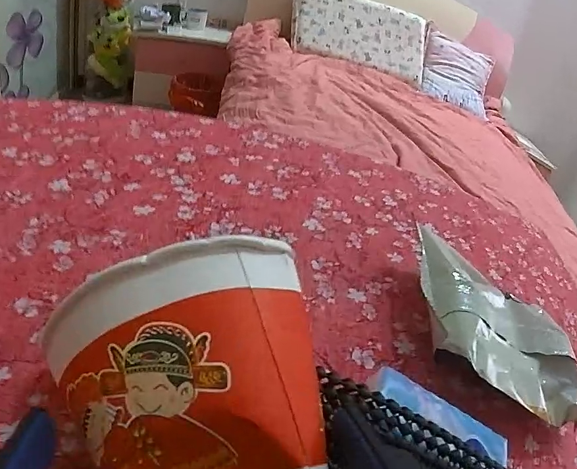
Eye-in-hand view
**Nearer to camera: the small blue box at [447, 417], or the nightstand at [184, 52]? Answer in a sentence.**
The closer one is the small blue box.

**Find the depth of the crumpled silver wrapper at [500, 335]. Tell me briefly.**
Somewhere near 18.6 cm.

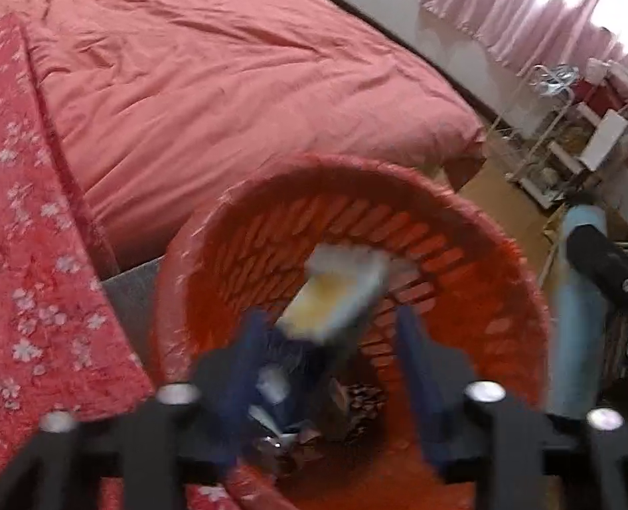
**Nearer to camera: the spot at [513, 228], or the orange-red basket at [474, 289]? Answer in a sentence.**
The closer one is the orange-red basket at [474, 289].

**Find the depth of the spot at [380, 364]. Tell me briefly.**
Somewhere near 42.8 cm.

